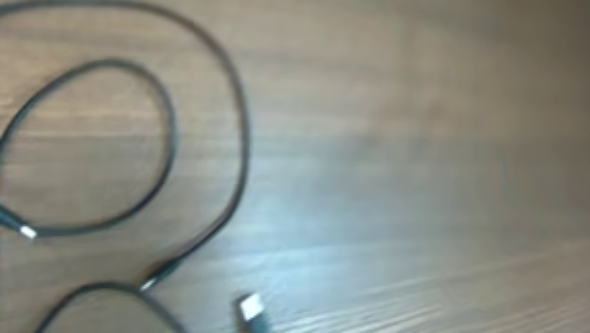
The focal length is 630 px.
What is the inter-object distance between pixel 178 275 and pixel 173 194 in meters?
0.05

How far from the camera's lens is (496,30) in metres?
0.65

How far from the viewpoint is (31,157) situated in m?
0.32

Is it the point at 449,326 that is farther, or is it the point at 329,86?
the point at 449,326

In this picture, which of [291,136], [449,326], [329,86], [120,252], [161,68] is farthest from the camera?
[449,326]

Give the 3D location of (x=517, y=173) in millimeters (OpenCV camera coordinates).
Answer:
(221, 7, 641)

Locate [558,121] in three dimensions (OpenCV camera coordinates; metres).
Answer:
(0.291, -0.050, 0.713)

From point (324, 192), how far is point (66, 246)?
0.638 feet

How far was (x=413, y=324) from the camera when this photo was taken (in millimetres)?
508

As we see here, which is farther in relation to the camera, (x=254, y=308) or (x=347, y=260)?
(x=347, y=260)

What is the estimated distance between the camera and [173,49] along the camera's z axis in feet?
1.26

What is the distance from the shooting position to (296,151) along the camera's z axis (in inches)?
17.51

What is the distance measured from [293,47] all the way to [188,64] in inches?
3.67

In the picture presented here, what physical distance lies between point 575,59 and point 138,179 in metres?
0.60

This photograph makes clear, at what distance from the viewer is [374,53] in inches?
20.24

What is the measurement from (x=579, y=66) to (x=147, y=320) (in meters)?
0.62

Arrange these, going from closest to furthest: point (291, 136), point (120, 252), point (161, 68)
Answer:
point (120, 252)
point (161, 68)
point (291, 136)

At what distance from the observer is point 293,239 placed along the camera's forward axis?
43.4 cm

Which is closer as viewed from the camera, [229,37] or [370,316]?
[229,37]

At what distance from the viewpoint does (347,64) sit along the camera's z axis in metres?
0.49

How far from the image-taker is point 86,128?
0.34 metres

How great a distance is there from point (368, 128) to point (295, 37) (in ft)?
0.31

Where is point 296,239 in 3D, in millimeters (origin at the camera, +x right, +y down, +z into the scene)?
(1, 50, 436)
